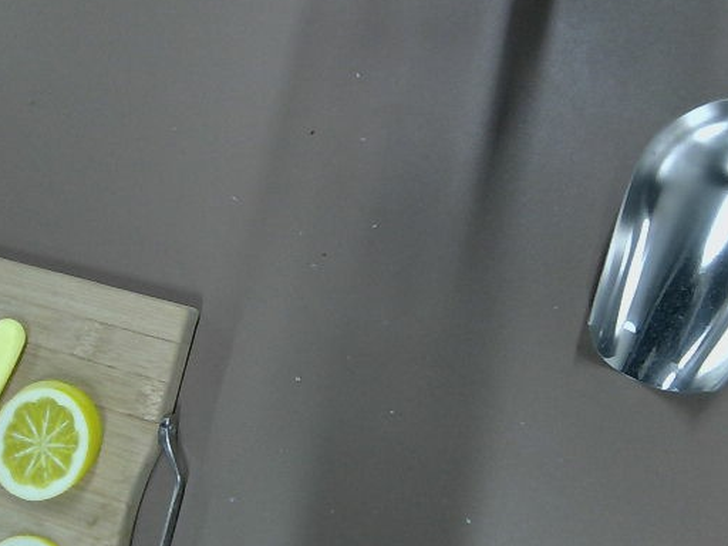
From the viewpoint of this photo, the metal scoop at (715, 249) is thirty-two centimetres away.
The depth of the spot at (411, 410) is thirty-six centimetres.
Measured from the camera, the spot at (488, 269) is thirty-six centimetres away.
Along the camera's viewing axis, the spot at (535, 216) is thirty-six centimetres out.
